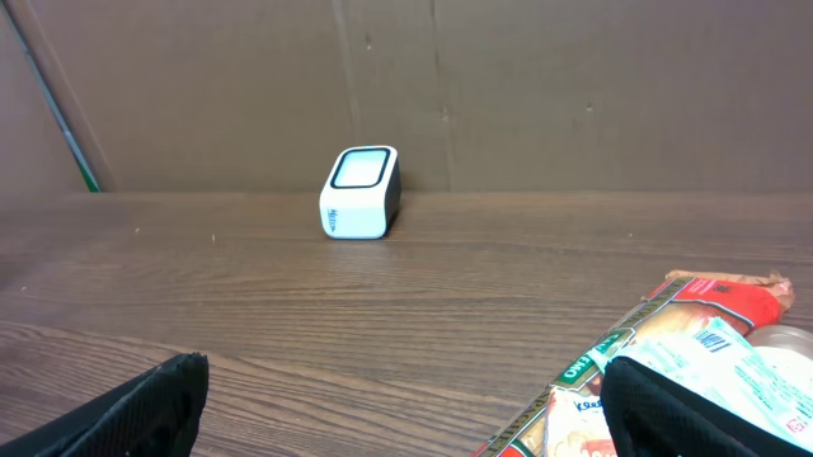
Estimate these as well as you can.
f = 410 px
1. Left or right: which way must the jaws travel to line up with the packets seen at (712, 349)?
A) right
B) left
A
2. Tell me how far into the scene the packets seen at (712, 349) sits, measured from the camera.
A) 99.8 cm
B) 22.8 cm
C) 61.0 cm
D) 37.3 cm
B
